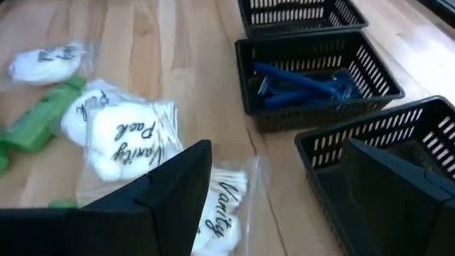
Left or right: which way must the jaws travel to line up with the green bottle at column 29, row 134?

Left for the green bottle at column 29, row 134.

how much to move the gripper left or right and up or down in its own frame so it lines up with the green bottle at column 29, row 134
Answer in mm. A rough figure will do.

It's 237 mm left and 59 mm down in the gripper's frame.

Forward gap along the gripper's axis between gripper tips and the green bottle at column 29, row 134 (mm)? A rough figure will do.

Approximately 137 mm.

